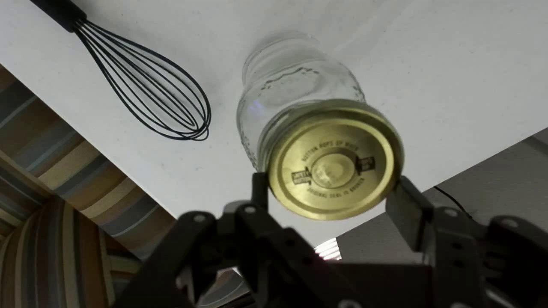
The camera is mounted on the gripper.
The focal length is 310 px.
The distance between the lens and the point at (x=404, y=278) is 90 millimeters.
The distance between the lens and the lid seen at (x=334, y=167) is 152 millimeters.
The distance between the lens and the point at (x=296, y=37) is 299 millimeters.
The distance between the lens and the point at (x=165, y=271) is 87 millimeters.
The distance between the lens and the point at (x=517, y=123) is 359 millimeters.
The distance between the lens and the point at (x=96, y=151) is 409 millimeters.
